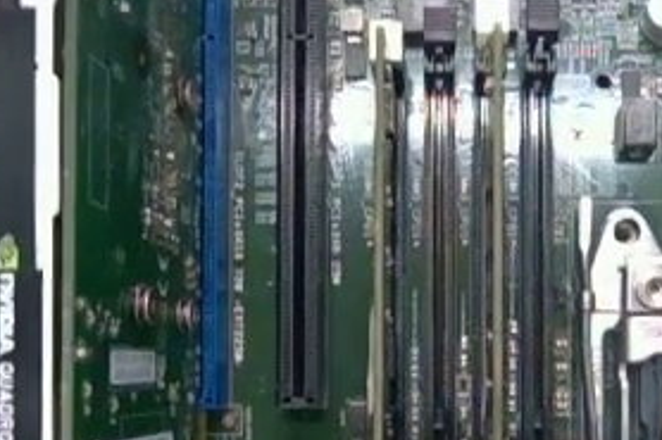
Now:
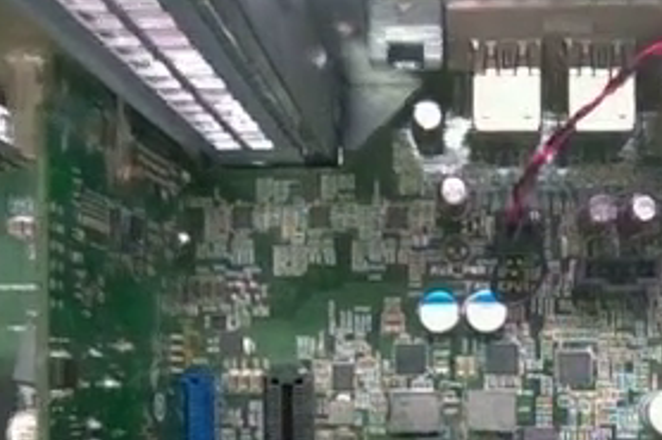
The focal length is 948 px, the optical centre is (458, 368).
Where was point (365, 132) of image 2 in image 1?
out of view
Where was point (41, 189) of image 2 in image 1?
out of view
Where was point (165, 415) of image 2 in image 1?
out of view
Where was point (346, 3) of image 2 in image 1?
out of view
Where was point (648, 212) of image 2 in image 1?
out of view
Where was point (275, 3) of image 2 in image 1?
out of view
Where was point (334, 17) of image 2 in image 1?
out of view
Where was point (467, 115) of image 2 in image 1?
out of view
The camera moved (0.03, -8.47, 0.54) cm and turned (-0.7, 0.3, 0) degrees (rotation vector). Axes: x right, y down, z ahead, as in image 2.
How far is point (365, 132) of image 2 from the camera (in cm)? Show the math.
In image 1: out of view, so can't triangulate
Depth by eye: about 19.3 cm
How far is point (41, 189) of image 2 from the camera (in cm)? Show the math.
In image 1: out of view, so can't triangulate
Depth by eye: about 12.3 cm
